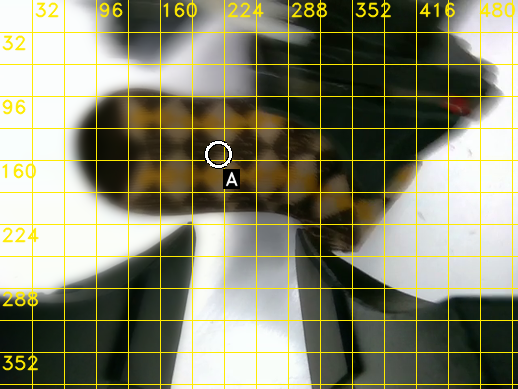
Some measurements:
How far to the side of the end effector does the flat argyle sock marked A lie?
1 in to the left.
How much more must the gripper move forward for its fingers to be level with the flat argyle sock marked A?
About 3 in.
